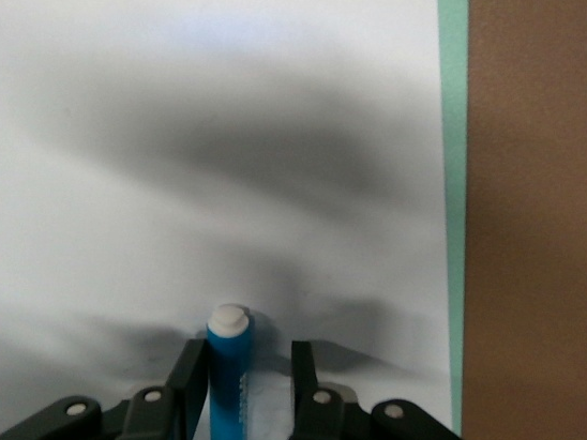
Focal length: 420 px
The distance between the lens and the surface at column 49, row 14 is 13.0 centimeters.
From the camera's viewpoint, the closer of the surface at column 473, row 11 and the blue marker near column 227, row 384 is the surface at column 473, row 11.
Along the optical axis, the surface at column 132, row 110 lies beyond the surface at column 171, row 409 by 2.6 centimeters.
